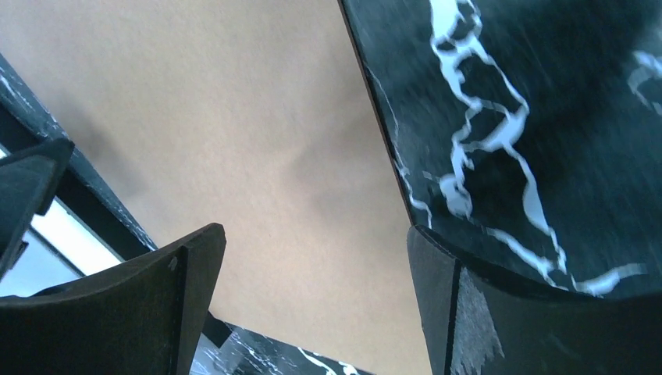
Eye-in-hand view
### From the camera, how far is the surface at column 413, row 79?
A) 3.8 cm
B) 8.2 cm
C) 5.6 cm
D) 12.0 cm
D

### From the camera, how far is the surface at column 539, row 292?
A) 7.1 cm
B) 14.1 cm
A

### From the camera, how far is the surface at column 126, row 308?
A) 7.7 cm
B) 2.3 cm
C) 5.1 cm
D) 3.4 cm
A

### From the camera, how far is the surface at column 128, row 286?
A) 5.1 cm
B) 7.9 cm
B

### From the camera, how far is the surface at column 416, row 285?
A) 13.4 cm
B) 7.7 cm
A

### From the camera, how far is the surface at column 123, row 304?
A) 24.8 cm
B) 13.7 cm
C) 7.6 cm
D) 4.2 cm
C

